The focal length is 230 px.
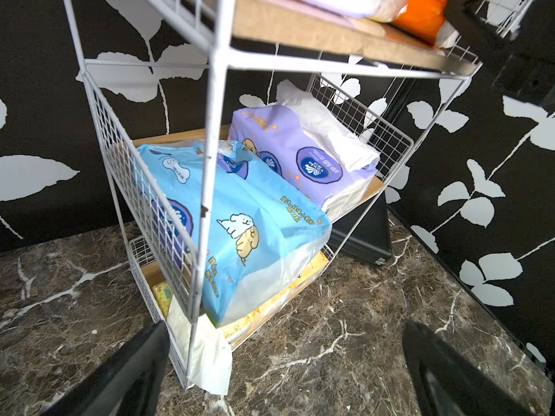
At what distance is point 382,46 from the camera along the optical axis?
10.5cm

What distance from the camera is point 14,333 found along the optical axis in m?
0.328

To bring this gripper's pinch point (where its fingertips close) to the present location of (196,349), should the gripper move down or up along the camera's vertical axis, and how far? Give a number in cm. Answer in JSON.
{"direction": "down", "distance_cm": 12.0}

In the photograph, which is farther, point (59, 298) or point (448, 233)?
point (448, 233)

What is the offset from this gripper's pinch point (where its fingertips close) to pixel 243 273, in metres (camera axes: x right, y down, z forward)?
(-0.028, -0.007, 0.065)

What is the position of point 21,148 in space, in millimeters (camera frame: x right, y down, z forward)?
(-343, -76, 331)

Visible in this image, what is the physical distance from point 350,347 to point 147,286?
358 mm

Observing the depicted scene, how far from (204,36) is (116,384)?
0.095 meters

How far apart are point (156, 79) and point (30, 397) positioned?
1.336ft

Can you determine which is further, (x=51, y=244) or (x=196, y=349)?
(x=51, y=244)

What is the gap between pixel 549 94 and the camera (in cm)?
12.8

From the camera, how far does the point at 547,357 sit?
564 mm

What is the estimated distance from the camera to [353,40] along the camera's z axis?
9.0cm

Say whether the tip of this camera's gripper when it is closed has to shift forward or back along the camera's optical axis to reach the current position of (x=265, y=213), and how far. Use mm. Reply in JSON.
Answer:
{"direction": "forward", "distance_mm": 66}

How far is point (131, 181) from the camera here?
196 mm

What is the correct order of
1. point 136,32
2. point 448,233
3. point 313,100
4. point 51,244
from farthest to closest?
point 448,233, point 51,244, point 136,32, point 313,100

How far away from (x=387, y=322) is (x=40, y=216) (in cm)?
66.4

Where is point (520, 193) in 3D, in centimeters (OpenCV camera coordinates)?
(59.9, -3.3, 53.9)

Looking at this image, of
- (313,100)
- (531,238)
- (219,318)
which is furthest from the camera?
(531,238)

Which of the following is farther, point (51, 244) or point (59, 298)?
point (51, 244)

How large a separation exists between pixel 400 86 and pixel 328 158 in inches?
25.64

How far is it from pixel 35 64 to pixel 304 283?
465 mm

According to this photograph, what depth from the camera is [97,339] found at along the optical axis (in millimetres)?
345

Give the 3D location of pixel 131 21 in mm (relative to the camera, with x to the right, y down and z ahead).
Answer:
(-179, -217, 293)

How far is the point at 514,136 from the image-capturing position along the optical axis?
0.525 m

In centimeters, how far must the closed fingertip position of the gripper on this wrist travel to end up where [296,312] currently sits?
37.7

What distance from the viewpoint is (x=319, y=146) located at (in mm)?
225
